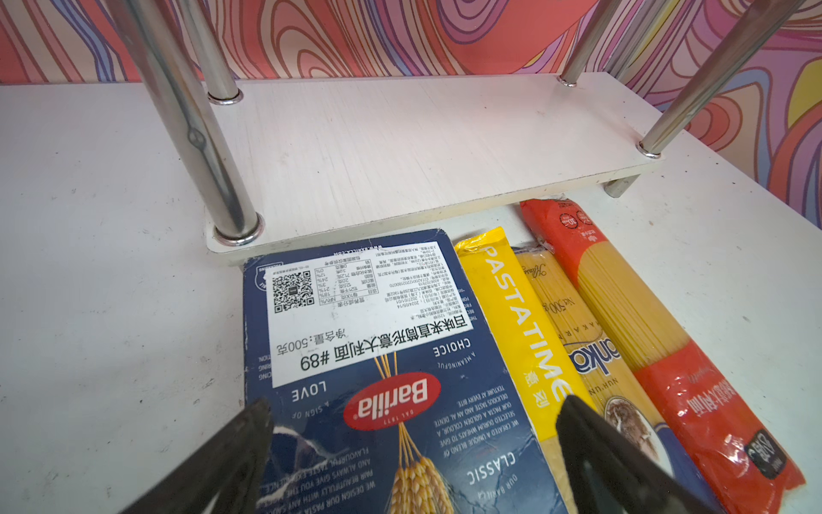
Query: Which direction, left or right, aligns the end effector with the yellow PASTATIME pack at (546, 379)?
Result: right
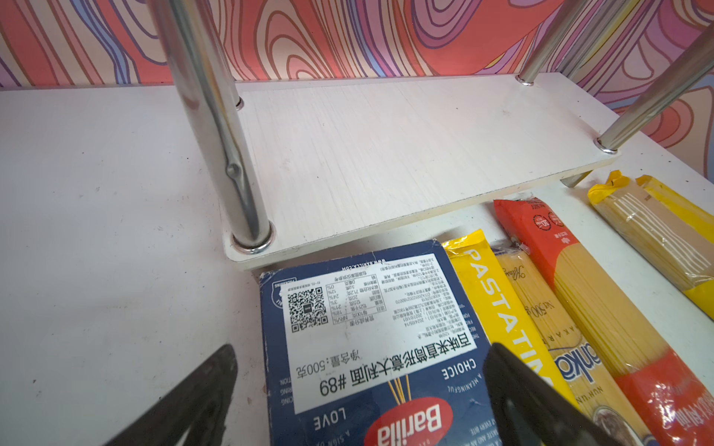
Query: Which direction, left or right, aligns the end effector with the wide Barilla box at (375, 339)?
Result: right
